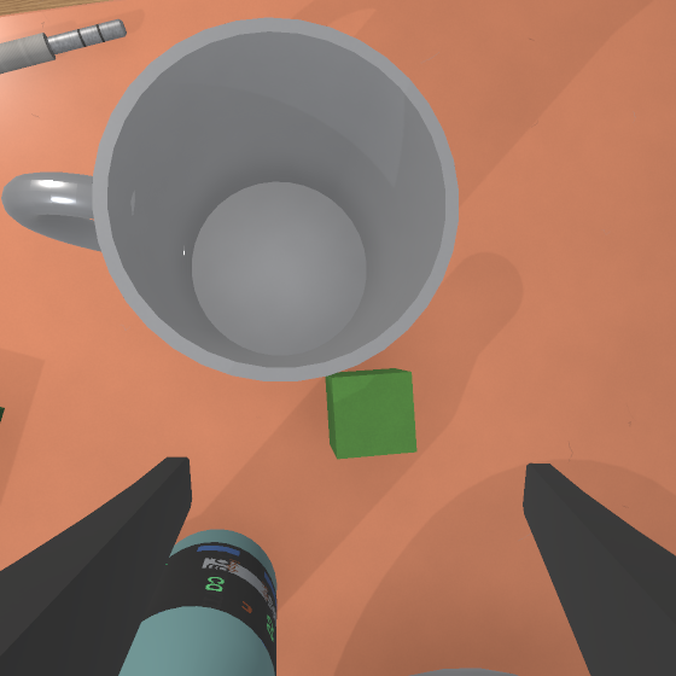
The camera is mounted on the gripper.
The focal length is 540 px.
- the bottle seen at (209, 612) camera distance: 15.7 cm
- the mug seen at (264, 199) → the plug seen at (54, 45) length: 9.9 cm
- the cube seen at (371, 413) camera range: 20.2 cm
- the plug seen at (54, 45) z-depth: 21.2 cm
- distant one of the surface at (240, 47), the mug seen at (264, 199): the mug seen at (264, 199)
